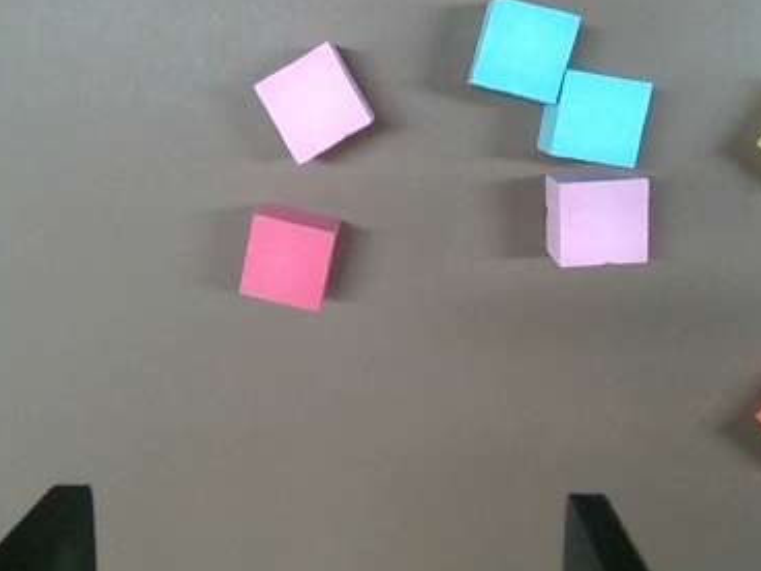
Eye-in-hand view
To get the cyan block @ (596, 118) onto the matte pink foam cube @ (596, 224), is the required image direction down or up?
Down.
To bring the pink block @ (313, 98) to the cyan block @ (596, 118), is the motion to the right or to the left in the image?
Right.
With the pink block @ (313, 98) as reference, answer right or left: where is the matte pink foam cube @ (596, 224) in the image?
Right.
